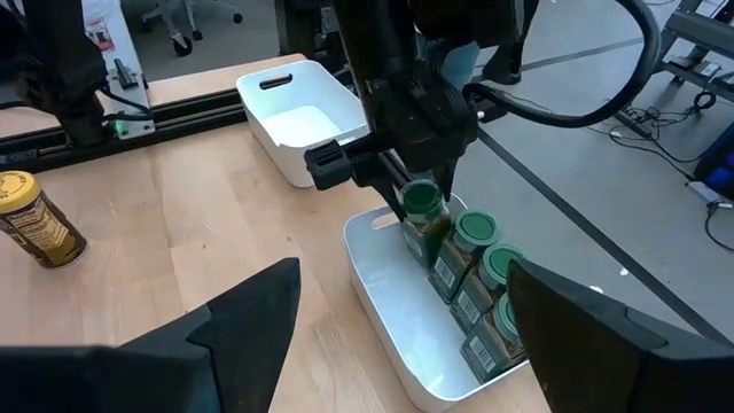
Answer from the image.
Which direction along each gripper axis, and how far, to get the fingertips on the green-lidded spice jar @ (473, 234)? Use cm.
8.5 centimetres right / 8.7 centimetres down / 21.6 centimetres forward
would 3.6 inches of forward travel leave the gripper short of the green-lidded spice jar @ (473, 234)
yep
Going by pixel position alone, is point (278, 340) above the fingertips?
nope
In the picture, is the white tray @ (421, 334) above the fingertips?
nope
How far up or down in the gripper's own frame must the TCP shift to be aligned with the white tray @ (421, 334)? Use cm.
20.4 centimetres down
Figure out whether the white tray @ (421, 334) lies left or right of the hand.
right
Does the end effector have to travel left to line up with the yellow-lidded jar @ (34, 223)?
yep
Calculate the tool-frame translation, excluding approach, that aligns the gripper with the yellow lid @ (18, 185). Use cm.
34.8 centimetres left / 4.8 centimetres down
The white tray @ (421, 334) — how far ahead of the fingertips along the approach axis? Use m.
0.221 metres
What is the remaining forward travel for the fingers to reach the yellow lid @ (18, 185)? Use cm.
24.3 centimetres
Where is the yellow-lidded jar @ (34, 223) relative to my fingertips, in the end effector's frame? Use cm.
34.7 centimetres left / 8.8 centimetres down / 24.4 centimetres forward
